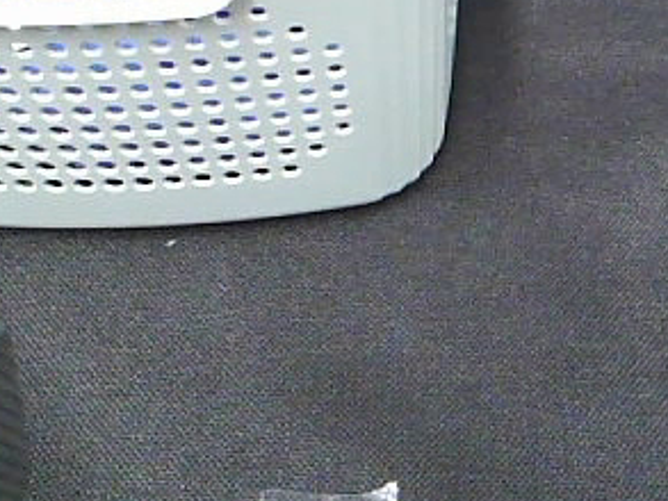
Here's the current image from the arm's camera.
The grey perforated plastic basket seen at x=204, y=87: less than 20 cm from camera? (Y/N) N
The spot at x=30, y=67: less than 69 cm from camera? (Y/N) Y
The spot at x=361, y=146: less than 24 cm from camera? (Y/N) N
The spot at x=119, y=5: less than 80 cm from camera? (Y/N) Y
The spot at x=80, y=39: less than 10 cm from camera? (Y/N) N
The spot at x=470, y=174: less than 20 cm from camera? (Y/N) N
